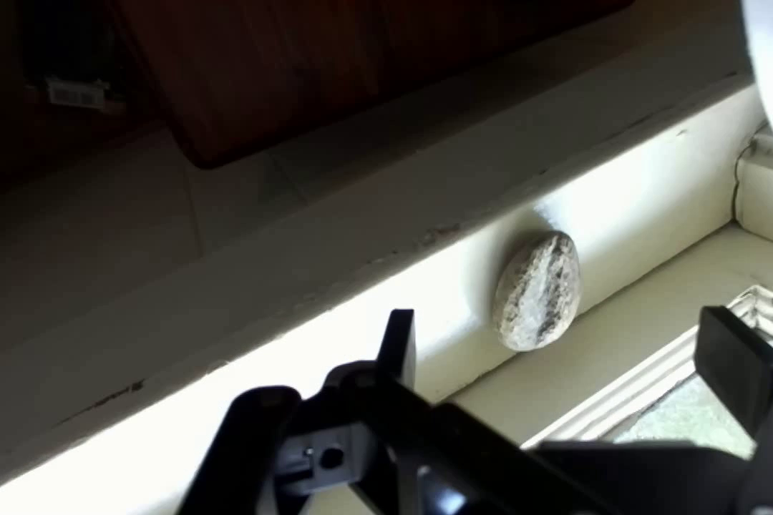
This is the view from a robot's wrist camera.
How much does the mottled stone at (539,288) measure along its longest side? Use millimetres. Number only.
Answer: 57
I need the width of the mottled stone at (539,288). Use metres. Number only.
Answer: 0.038
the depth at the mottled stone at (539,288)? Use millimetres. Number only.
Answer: 226
